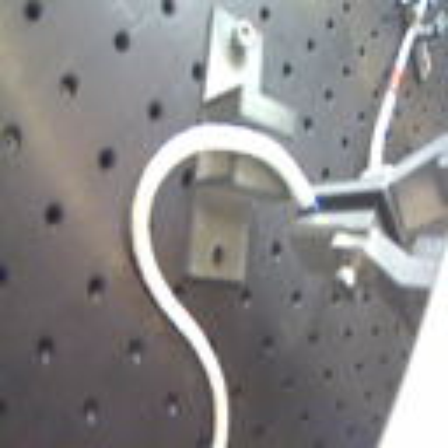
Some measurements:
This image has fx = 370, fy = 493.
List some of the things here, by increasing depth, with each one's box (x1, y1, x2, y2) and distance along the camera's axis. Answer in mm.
- metal screw: [0, 126, 21, 154]; 116 mm
- metal bracket: [186, 7, 294, 284]; 137 mm
- metal screw: [234, 21, 256, 52]; 156 mm
- metal bracket: [402, 0, 448, 84]; 252 mm

